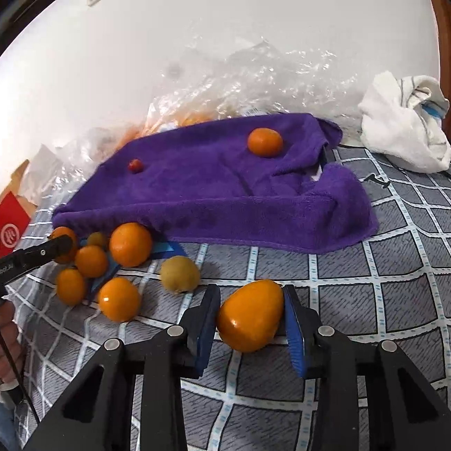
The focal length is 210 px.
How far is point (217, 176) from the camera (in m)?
0.231
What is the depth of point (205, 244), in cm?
17.4
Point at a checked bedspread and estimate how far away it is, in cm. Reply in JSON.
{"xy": [402, 278], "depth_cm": 11.6}
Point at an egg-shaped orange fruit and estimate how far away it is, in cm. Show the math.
Pixel: (250, 316)
Edge pixels: (222, 304), (279, 325)
Span in pixels = sqrt((279 - 222)^2 + (325 - 304)^2) = 61 px
Actual span: about 3.1 cm
Depth = focal length * actual span / span in pixels = 210 * 3.1 / 61 = 10.7 cm
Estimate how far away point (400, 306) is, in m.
0.104
